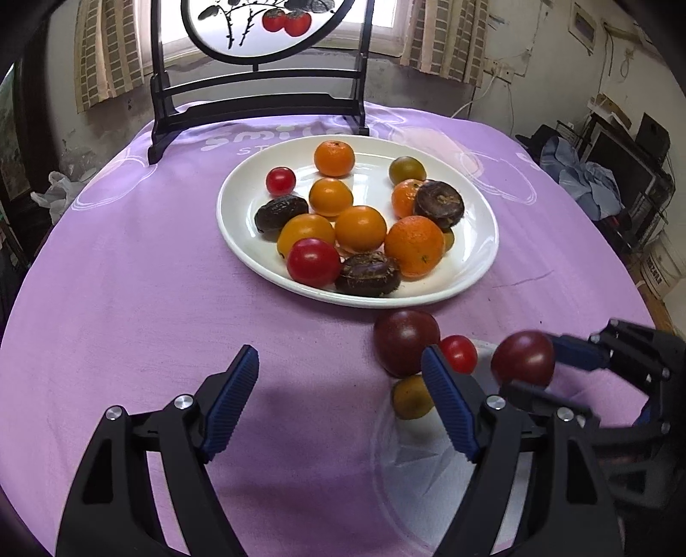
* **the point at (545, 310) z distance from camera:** 19.8cm
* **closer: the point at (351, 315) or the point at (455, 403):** the point at (455, 403)
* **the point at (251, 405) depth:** 13.5cm
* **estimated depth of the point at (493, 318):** 18.7cm
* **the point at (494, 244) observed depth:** 18.9cm
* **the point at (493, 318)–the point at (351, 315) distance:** 11.8cm
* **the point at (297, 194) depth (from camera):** 25.2cm
